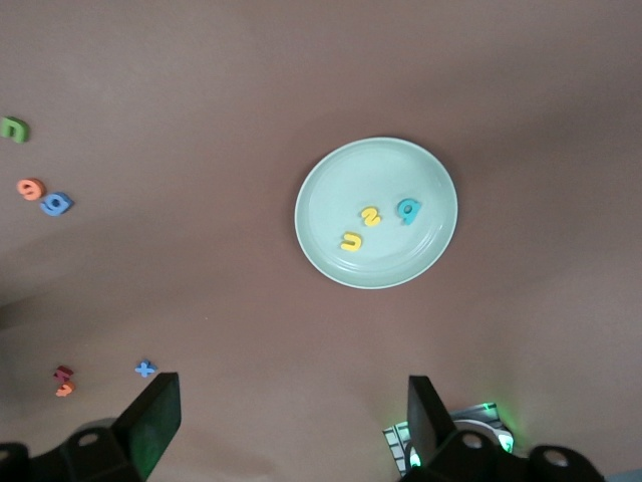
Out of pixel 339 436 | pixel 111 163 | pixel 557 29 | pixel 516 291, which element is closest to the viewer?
pixel 557 29

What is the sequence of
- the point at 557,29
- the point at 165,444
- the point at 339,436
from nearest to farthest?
the point at 165,444, the point at 557,29, the point at 339,436

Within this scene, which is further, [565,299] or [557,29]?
[565,299]

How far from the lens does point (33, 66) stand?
16.46 inches

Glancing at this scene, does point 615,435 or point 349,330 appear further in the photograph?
point 615,435

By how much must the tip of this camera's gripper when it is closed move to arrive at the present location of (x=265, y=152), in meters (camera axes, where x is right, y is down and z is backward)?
(-0.058, -0.167, -0.296)

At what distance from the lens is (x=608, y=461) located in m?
0.712

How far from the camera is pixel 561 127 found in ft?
1.464

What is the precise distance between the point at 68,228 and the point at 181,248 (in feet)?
0.480

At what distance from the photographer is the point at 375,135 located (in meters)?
0.451

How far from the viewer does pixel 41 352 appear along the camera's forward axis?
593mm

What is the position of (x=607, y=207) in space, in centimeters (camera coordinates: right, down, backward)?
(36.2, -4.5, -49.0)

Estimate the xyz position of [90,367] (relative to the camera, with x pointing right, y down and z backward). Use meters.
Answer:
(-0.366, 0.196, -0.606)

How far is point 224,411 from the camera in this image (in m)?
0.650

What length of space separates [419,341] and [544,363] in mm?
207

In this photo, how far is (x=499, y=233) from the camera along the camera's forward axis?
507mm

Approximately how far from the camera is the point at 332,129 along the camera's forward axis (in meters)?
0.448

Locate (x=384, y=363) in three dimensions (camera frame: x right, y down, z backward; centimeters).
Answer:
(9.6, 18.8, -60.5)

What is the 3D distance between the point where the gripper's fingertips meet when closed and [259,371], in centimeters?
47.9

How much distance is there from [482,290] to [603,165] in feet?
0.703

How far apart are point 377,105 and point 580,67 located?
0.223 m

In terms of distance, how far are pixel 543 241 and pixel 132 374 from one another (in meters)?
0.639

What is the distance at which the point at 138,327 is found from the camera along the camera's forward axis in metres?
0.574

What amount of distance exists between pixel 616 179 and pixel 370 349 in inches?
15.58

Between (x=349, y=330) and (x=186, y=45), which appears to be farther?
(x=349, y=330)

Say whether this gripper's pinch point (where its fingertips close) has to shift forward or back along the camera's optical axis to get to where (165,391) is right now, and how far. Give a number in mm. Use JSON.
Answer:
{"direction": "back", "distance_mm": 29}

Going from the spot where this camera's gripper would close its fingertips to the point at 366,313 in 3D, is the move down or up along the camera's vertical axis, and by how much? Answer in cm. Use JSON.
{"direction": "down", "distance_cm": 4.4}
